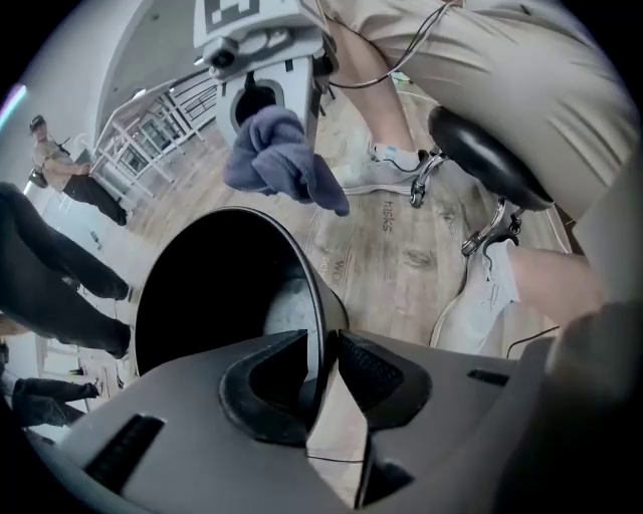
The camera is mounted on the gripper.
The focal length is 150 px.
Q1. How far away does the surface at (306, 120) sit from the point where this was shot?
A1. The camera is 3.6 in from the surface at (306, 120).

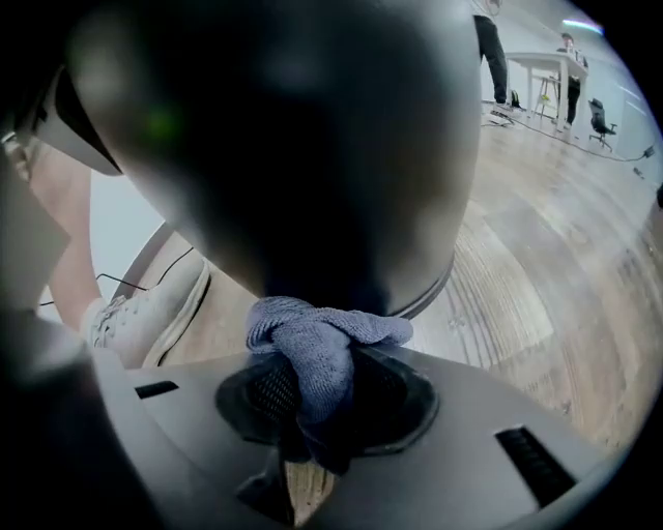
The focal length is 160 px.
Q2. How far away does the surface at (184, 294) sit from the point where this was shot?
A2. The camera is 7.2 in from the surface at (184, 294).

